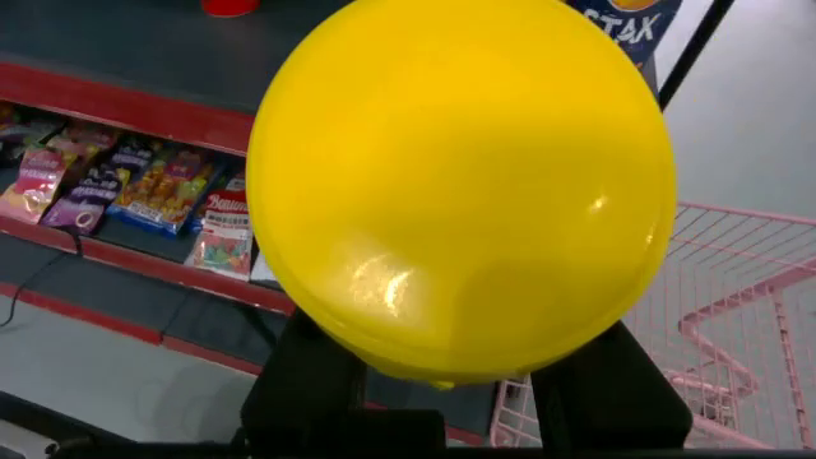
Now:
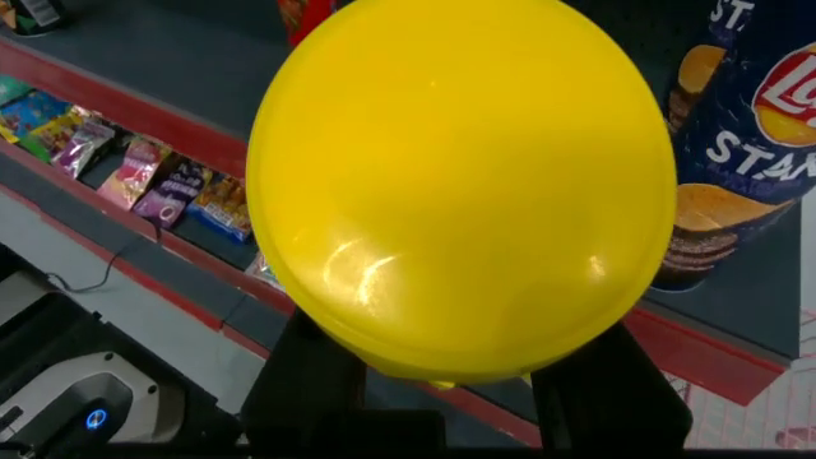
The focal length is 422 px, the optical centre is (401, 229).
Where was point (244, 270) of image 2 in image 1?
[183, 263]
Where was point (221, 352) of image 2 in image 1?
[165, 365]
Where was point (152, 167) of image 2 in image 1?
[56, 175]
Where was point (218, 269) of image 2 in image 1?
[154, 267]
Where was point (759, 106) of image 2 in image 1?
out of view
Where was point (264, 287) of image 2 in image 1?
[209, 276]
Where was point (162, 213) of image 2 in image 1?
[78, 220]
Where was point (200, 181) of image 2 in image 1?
[117, 183]
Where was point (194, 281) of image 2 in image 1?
[122, 297]
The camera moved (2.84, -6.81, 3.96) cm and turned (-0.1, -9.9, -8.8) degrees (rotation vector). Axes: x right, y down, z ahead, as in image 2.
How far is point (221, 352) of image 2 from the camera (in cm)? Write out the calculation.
In image 1: (165, 365)
Lens distortion: small
With the camera's turn undone = (165, 365) rotated by (0.1, 9.9, 8.8) degrees = (237, 324)
Shift in y = 324 - 352 = -28 px
Pixels from centre = 324 - 229 = 95 px
Depth = (focal length * move down - pixels from centre * move ahead) / shift = (422 * (-6.81) - 95 * 3.96) / (-28) = (-2873.82 - 376.2) / (-28) = -3250.02 / (-28) = 116.1 cm
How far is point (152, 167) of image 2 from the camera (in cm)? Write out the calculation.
In image 1: (56, 175)
Lens distortion: small
With the camera's turn undone = (56, 175) rotated by (0.1, 9.9, 8.8) degrees = (174, 139)
Shift in y = 139 - 167 = -28 px
Pixels from centre = 139 - 229 = -90 px
Depth = (focal length * move down - pixels from centre * move ahead) / shift = (422 * (-6.81) - (-90) * 3.96) / (-28) = (-2873.82 - (-356.4)) / (-28) = -2517.42 / (-28) = 89.9 cm
